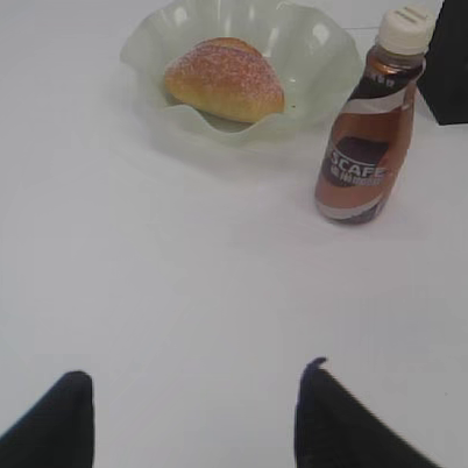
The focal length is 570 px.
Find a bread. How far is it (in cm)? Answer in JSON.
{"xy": [224, 76], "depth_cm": 49.0}
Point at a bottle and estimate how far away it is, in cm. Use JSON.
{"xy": [371, 130], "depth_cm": 38.8}
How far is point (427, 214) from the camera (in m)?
0.463
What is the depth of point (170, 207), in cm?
46.8
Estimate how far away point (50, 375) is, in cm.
37.3
